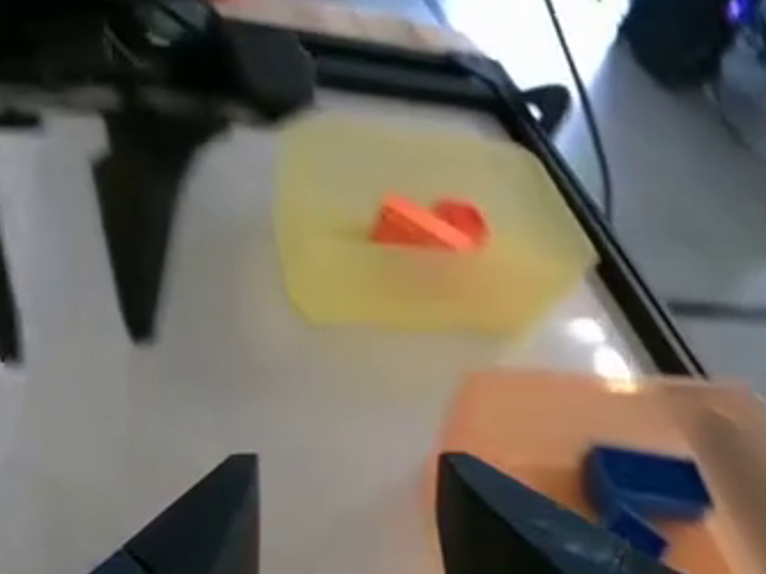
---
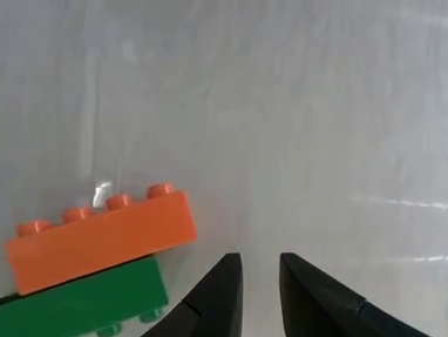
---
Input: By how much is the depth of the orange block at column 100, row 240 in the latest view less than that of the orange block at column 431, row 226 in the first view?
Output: 0.343 metres
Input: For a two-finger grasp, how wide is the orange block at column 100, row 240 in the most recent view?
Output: Around 0.022 metres
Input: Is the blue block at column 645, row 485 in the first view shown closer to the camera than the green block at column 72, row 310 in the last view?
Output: No
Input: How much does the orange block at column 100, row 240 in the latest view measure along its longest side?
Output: Around 0.066 metres
